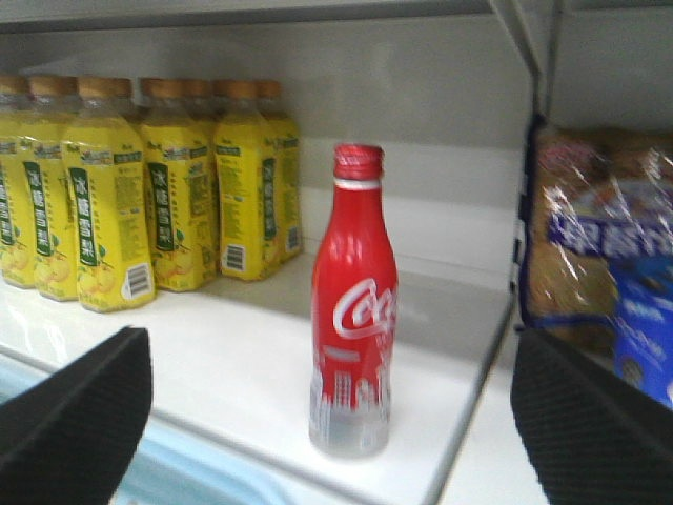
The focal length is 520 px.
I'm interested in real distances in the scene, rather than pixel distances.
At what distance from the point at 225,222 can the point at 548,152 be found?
330 millimetres

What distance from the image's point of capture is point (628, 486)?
3.10 inches

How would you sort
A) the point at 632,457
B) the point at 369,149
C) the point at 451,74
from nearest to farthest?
the point at 632,457
the point at 369,149
the point at 451,74

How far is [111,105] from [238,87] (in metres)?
0.126

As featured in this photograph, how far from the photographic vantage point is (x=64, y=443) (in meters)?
0.081

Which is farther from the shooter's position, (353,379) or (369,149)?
(353,379)

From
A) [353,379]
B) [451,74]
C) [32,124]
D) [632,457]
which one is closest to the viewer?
[632,457]

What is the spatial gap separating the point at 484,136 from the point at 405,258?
167mm

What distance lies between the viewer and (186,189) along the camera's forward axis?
51.9 cm

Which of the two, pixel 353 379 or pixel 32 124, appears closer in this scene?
pixel 353 379

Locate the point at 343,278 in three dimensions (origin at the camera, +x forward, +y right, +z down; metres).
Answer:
(0.286, 0.003, 0.023)

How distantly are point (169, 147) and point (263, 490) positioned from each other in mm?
323

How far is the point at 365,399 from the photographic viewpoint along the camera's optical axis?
305 millimetres

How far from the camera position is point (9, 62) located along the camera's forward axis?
82.7 cm

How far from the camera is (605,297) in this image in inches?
16.87

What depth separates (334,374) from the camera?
0.302m

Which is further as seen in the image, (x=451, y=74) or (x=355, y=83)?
(x=355, y=83)

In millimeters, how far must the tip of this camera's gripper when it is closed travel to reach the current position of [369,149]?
175

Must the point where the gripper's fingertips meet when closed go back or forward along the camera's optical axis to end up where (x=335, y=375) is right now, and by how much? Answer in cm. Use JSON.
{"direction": "forward", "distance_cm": 18.1}

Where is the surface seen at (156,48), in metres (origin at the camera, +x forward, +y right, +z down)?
(0.695, -0.242, -0.249)

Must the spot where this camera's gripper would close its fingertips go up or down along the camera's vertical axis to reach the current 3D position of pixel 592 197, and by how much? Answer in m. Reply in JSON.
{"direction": "up", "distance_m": 0.062}

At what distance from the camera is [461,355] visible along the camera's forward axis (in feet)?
1.436

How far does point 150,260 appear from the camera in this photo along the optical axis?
0.527 m

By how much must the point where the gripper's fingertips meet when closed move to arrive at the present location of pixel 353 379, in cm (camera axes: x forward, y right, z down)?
(18.0, 0.9, 5.3)

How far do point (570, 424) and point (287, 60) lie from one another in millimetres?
584

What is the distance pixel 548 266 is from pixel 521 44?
0.608 feet

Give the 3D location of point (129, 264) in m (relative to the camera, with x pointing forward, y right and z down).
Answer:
(0.490, -0.195, 0.027)
